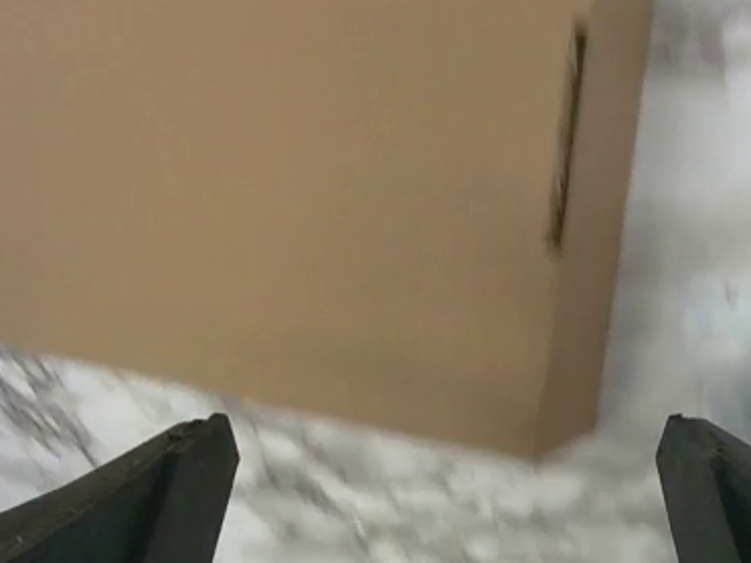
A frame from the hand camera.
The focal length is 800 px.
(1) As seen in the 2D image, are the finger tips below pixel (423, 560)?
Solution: no
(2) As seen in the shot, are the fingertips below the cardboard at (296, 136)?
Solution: yes
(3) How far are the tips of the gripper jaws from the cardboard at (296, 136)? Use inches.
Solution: 5
